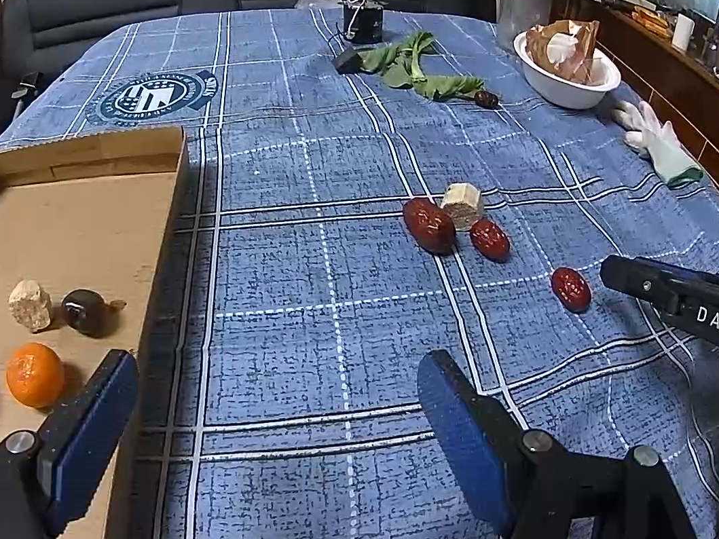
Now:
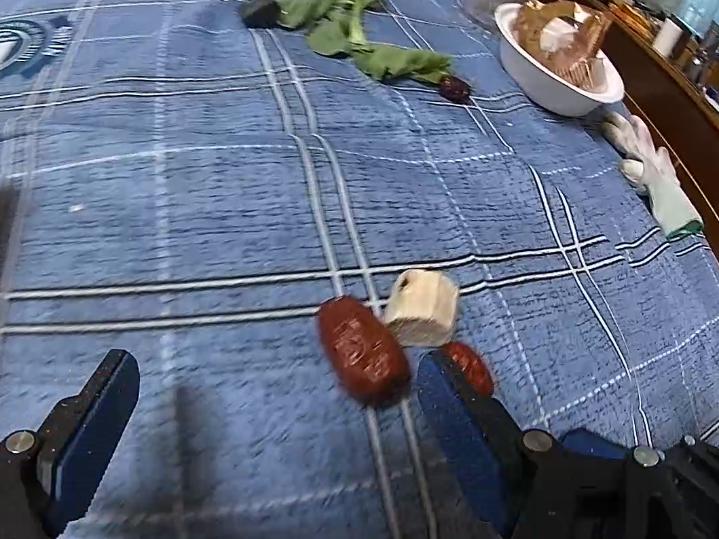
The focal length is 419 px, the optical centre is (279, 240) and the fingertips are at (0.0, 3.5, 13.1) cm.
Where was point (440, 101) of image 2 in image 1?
[476, 108]
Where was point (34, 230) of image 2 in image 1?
[231, 184]
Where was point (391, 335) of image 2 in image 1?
[445, 213]
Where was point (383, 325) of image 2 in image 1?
[440, 209]
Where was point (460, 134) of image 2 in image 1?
[487, 124]
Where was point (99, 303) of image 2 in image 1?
[281, 213]
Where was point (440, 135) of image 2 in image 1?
[474, 127]
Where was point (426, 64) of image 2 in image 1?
[465, 85]
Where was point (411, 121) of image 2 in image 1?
[453, 120]
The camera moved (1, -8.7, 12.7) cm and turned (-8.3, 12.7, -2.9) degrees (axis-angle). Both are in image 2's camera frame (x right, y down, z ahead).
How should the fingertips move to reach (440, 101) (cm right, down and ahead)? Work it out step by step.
In image 1: (476, 108)
Lens distortion: too large to triangulate
Depth by eye ≈ 28.6 cm
Right of the camera ≈ 12.2 cm
Down from the camera ≈ -10.5 cm
From the fingertips = (right, down, depth) - fingertips = (12.2, -10.5, 28.6) - (0.0, 3.5, 13.1) = (12.2, -14.0, 15.5) cm
Between the fingers? no
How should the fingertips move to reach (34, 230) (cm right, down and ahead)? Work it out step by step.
In image 1: (231, 184)
Lens distortion: noticeable, but triangulation still works here
Without the rotation = (231, 184) rotated by (8.3, -12.7, 2.9) degrees = (134, 111)
Shift in y = 111 - 230 = -119 px
Pixels from centre = 111 - 240 = -129 px
Depth = (focal length · move down - pixels from centre · move ahead) / shift = (419 · (-8.7) - (-129) · 12.7) / (-119) = (-3645.3 - (-1638.3)) / (-119) = -2007 / (-119) = 16.9 cm
Right of the camera ≈ -11.2 cm
Down from the camera ≈ -0.5 cm
From the fingertips = (right, down, depth) - fingertips = (-11.2, -0.5, 16.9) - (0.0, 3.5, 13.1) = (-11.2, -4.0, 3.8) cm
Between the fingers? no
